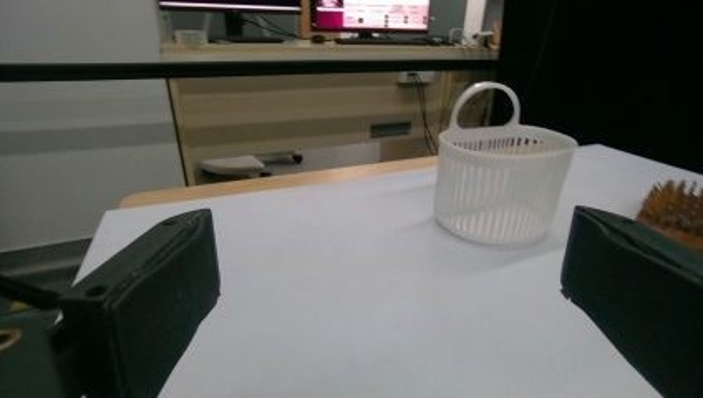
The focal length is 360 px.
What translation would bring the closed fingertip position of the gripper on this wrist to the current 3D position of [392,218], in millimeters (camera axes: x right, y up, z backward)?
(34, -13, -285)

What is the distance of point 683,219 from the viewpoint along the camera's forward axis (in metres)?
0.36

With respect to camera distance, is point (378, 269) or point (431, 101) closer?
point (378, 269)

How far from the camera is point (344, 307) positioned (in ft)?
0.88

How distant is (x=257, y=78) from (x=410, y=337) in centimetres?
130.5

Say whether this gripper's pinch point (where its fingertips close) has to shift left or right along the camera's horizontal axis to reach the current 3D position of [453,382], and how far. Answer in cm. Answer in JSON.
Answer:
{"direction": "right", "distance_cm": 5.0}

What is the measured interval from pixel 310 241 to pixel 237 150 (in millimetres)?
1216

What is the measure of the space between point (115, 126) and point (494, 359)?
1378 millimetres

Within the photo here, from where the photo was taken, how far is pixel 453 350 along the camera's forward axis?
233mm

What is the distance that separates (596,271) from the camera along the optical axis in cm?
8.0

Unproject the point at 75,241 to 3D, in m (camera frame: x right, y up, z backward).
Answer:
(-1.006, -0.152, -1.297)

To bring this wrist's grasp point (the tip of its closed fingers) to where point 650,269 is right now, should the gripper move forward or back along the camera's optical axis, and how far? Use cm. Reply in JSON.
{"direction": "back", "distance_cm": 4.7}

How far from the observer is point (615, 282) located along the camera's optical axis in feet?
0.24

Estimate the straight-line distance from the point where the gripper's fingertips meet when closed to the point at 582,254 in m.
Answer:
0.05

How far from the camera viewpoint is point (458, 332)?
0.25 meters

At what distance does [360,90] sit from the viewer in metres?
1.54

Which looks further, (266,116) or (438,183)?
(266,116)

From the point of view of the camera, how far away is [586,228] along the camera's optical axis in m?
0.08

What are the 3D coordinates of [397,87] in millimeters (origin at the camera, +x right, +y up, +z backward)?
(199, 500, -1601)

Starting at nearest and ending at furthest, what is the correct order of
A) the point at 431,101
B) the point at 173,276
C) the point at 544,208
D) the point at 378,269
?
1. the point at 173,276
2. the point at 378,269
3. the point at 544,208
4. the point at 431,101

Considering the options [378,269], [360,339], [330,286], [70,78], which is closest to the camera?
[360,339]

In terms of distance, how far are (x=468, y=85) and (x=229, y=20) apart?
45.70 inches

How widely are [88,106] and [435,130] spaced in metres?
1.40

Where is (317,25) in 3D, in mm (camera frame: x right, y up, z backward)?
(-163, 815, -1682)

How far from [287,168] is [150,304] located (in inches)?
83.44

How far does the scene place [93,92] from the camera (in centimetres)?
115.7

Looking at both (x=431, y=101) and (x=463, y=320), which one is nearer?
(x=463, y=320)
